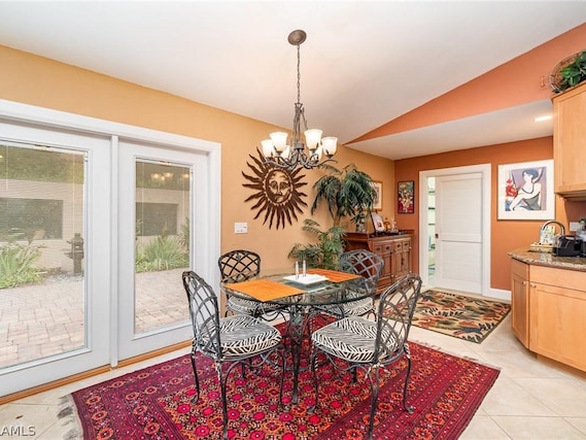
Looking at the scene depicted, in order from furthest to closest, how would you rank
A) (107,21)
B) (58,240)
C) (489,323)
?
(489,323) > (58,240) > (107,21)

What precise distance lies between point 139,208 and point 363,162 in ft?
12.0

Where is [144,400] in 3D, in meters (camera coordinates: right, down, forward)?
(-1.03, 1.25, 1.96)

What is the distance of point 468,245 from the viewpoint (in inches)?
191

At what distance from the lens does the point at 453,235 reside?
5.02 m

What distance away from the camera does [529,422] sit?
176 cm

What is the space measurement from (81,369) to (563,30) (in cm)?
519

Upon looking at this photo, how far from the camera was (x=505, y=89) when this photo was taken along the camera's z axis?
3.01 m

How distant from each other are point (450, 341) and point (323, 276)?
1.64 meters

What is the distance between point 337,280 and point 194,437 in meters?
1.36

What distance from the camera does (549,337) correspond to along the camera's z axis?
239 cm

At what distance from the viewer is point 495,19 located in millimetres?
2402

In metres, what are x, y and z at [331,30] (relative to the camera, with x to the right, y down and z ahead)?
(0.31, -1.54, 2.29)

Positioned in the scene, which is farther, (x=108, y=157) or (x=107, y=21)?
(x=108, y=157)

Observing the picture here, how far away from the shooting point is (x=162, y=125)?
267 cm

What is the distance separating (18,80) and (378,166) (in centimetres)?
486

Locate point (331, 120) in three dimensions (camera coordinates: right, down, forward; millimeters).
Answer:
(500, -1315, 3721)

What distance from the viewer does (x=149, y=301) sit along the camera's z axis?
8.97 ft

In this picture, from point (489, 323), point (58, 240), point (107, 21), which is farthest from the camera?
point (489, 323)

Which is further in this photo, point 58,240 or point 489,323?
point 489,323

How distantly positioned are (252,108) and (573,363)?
370 cm

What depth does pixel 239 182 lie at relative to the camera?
324 centimetres

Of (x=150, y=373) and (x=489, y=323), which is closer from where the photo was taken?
(x=150, y=373)
